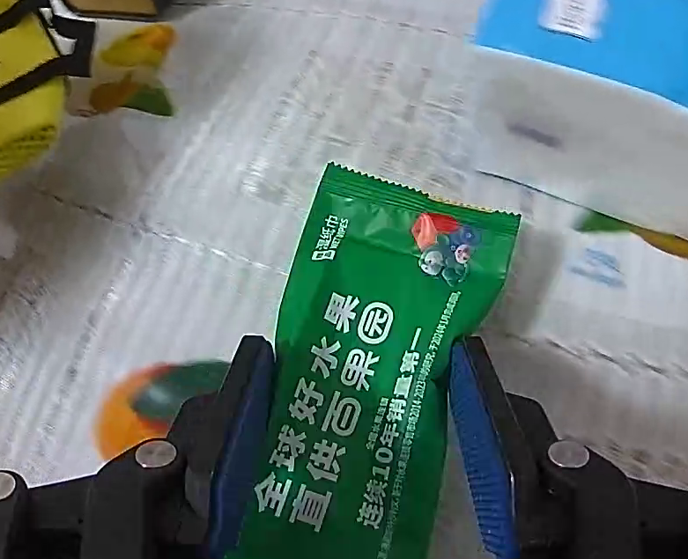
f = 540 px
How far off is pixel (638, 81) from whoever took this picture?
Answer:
Approximately 11.2 cm
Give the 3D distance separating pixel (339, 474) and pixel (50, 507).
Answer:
Approximately 6.2 cm
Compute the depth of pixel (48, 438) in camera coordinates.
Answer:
Approximately 15.8 cm
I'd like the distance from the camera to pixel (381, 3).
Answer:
Approximately 21.7 cm
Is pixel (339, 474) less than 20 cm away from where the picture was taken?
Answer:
Yes
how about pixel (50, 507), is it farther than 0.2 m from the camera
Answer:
No
